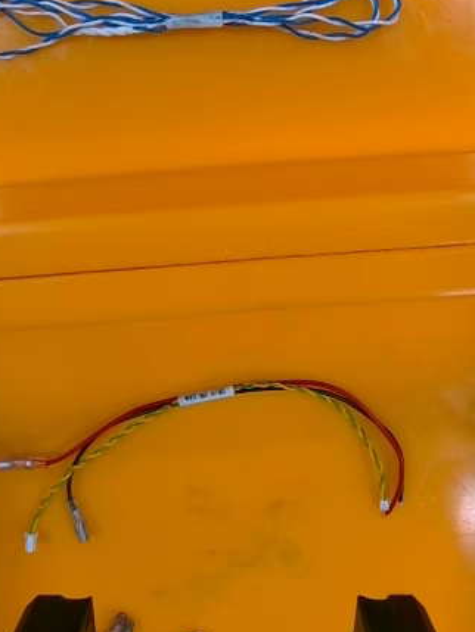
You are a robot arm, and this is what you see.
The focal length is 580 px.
At what distance from the camera does the spot at column 87, row 196 appear in inches? Digits only.

7.3

At what distance from the camera does the spot at column 33, row 392 appear in inches? Digits only.

9.5

At what distance from the camera does the spot at column 468, row 564 appear in inches? Digits only.

10.9

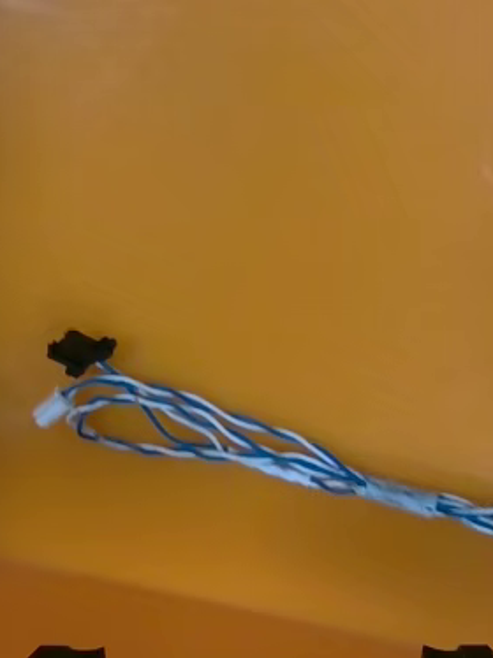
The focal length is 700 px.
At what distance from the camera does the spot at column 296, row 606 appear in inches? Digits only.

7.2

At what distance from the camera does the spot at column 370, row 358 appear in inches? Digits only.

6.2

At what distance from the camera does the spot at column 370, row 18 appear in inches? Digits only.

5.3

